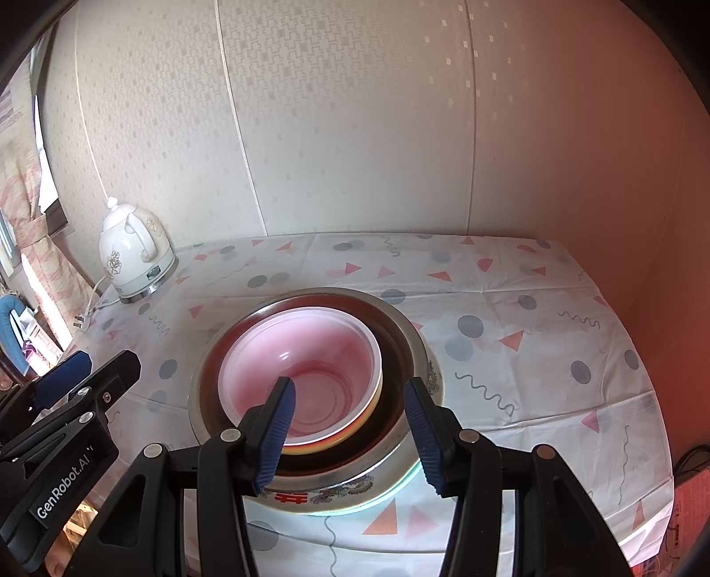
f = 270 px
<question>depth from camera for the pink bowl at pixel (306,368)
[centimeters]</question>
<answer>Estimated at 23.0 cm.</answer>
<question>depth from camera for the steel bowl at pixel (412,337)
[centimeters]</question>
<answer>Estimated at 19.4 cm.</answer>
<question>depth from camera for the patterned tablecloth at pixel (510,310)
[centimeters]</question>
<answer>Estimated at 29.6 cm.</answer>
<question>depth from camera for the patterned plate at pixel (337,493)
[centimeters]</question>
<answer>Estimated at 13.8 cm.</answer>
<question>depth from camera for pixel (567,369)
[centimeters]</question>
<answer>Estimated at 22.5 cm.</answer>
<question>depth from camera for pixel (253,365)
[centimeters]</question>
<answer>Estimated at 20.6 cm.</answer>
